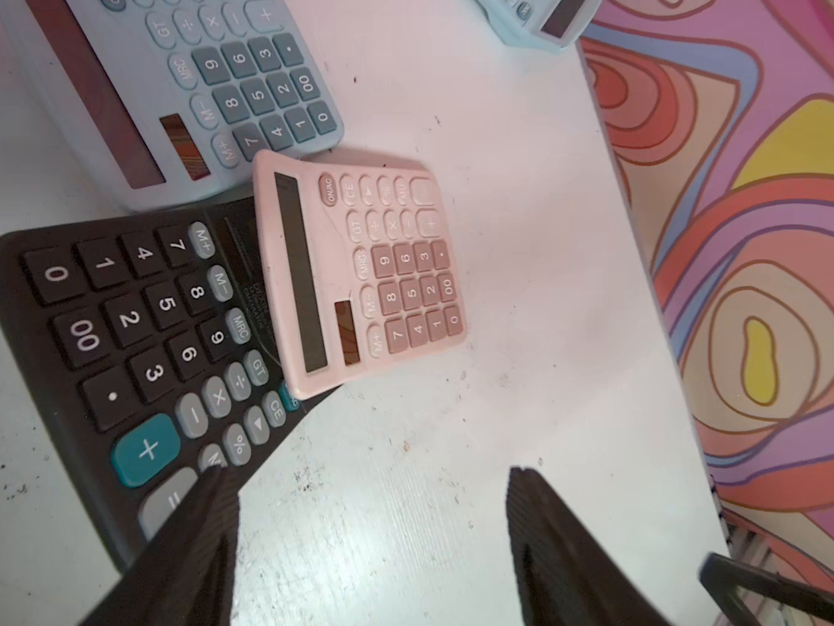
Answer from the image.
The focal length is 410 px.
**Robot, how far forward along the approach axis is the flat black plastic calculator located at <135, 344> from your fingertips? (Unit: cm) Number only.**
6.3

**Should the end effector go left or right so it's aligned with the flat black plastic calculator located at <135, 344>?**
left

